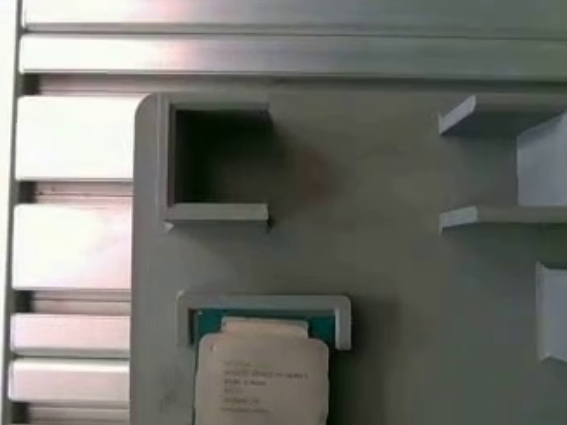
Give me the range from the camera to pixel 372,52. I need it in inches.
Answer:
9.9
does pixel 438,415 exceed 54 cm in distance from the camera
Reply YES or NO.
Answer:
NO.
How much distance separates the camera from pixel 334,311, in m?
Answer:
0.228
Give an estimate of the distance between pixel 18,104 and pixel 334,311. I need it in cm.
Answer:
13.7
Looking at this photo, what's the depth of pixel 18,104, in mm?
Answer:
247
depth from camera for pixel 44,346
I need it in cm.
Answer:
24.3
